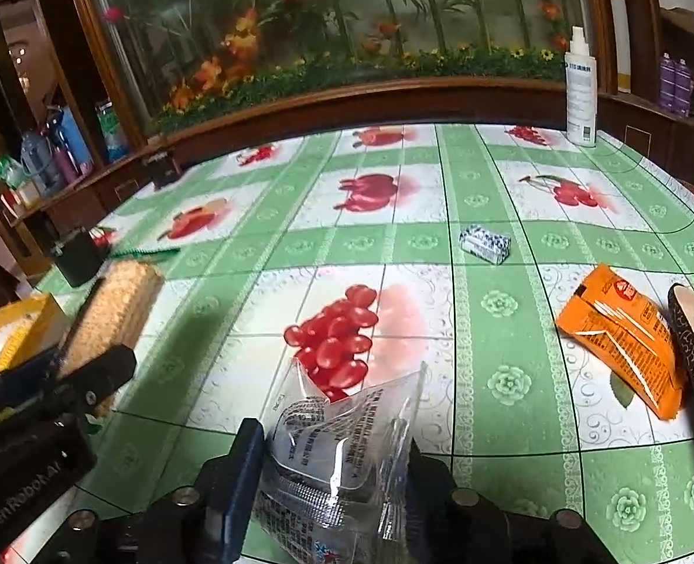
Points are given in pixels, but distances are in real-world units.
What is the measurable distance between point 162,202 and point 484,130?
0.488 metres

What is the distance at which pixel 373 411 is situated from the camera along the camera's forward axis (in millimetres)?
103

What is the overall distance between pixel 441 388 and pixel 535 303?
86mm

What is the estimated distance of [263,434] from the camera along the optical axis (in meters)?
0.106

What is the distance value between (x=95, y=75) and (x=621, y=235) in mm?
1879

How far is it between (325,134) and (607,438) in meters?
0.545

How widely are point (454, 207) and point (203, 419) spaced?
0.258 meters

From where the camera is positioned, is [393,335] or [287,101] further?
[287,101]

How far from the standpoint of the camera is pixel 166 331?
241 mm

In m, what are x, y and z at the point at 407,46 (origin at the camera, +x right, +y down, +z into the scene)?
(0.216, -0.802, 1.015)

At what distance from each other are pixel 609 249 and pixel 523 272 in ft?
0.292

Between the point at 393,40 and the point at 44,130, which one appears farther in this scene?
the point at 44,130

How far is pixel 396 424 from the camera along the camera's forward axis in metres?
0.097

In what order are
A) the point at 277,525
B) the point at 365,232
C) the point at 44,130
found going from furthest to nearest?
the point at 44,130, the point at 365,232, the point at 277,525

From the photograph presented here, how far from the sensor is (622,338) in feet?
0.479

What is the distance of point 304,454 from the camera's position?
3.84 inches

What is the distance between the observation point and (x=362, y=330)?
8.10 inches

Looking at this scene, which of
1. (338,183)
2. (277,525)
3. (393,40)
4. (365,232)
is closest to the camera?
(277,525)

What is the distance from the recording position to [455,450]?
140 millimetres

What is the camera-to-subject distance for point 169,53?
3.503ft

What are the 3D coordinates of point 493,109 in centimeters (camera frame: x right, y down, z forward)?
(48.9, -58.4, 102.9)

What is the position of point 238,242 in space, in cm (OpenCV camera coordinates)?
(-10.0, -3.9, 32.4)
